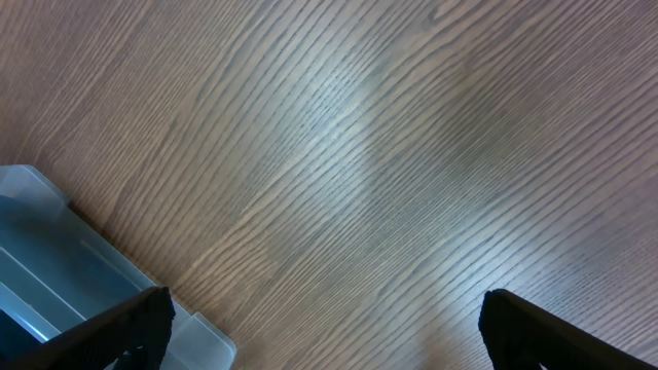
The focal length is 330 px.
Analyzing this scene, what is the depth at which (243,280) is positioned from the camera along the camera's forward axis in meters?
0.387

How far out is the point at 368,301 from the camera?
366 mm

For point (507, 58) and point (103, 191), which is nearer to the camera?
point (507, 58)

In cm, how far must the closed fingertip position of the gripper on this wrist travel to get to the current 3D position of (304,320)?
31.7

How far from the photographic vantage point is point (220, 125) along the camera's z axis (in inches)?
13.56

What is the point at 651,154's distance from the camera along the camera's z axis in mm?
285

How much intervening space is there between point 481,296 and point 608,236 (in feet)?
0.416

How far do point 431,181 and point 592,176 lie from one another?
0.140m

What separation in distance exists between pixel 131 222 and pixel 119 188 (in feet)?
0.138

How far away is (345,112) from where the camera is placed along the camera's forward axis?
32.0 cm

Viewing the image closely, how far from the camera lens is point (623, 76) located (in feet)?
0.900

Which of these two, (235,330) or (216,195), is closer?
(216,195)

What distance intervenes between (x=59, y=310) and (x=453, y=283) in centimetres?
37.4

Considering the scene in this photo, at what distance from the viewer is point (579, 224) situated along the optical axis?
1.013 ft

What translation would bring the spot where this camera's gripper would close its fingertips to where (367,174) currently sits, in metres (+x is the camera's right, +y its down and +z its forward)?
(0.041, -0.044, 0.236)

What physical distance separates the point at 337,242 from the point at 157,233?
0.700ft

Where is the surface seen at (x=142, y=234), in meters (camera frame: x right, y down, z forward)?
(-0.218, 0.061, 0.394)

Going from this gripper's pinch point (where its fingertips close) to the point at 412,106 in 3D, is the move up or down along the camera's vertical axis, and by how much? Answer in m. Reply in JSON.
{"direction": "up", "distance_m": 0.106}

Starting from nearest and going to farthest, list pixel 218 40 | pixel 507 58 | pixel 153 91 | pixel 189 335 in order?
pixel 507 58 < pixel 218 40 < pixel 153 91 < pixel 189 335

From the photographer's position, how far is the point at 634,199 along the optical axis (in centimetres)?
29.6

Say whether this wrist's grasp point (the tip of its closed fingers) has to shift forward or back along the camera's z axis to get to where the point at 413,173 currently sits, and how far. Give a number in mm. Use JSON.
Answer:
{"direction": "forward", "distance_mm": 228}

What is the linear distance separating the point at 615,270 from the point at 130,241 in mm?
518

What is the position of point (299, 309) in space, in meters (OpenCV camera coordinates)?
(-0.030, 0.146, 0.384)

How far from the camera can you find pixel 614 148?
0.288 metres

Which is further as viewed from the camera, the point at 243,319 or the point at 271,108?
the point at 243,319

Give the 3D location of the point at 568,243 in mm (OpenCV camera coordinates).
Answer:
(231, 57, 315)

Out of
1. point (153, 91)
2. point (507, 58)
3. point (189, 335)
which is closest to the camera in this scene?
point (507, 58)
